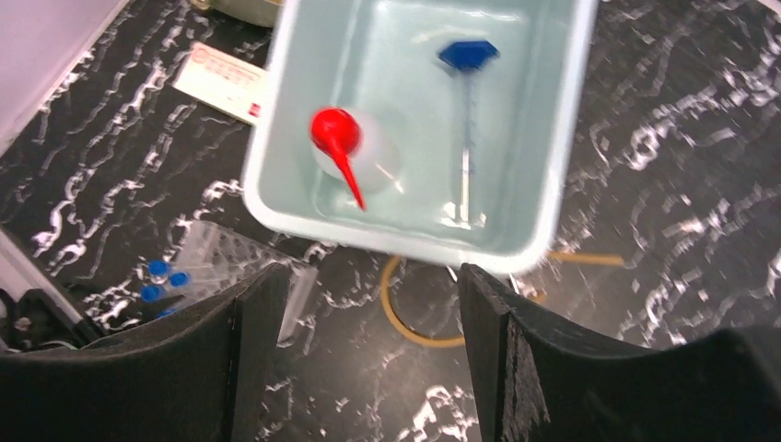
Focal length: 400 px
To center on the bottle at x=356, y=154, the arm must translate left.
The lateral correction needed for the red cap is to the left.
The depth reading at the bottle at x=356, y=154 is 300 millimetres.
